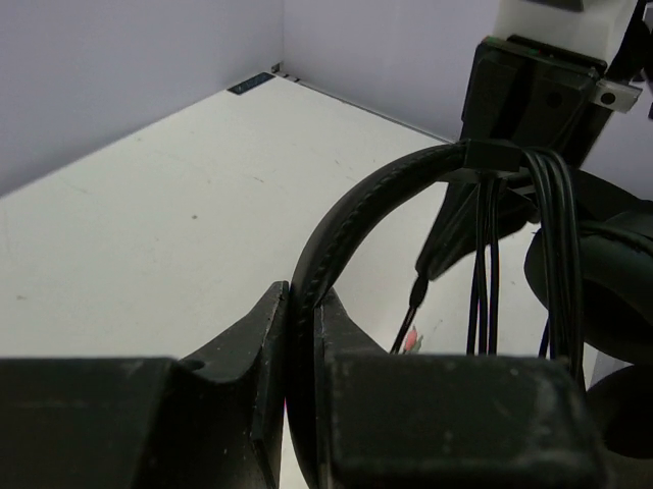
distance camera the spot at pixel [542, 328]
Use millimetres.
approximately 442 mm
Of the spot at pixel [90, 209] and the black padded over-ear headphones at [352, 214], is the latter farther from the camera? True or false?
false
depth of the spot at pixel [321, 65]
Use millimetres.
approximately 808 mm
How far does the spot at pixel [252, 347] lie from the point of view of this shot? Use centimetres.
approximately 8.6 cm
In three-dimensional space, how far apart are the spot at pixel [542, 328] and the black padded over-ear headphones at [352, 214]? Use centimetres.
approximately 41.2 cm
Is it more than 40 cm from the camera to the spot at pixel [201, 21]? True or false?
true
